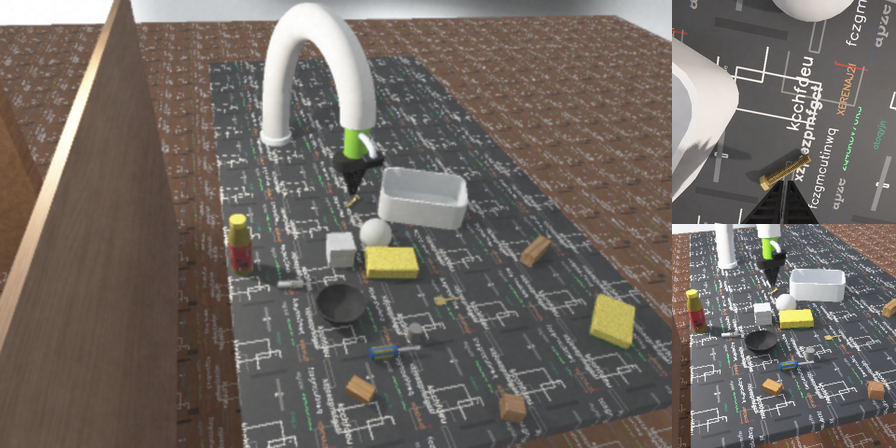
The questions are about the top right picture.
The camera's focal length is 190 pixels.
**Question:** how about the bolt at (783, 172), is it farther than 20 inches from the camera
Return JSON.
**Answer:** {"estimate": false}

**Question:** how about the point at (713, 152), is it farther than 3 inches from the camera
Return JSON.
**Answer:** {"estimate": true}

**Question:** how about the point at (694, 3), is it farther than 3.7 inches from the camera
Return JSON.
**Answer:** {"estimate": true}

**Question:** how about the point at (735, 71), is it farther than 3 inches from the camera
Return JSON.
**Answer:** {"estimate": true}

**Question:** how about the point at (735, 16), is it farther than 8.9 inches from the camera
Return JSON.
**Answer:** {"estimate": false}

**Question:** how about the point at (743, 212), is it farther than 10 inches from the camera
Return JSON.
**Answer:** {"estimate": false}

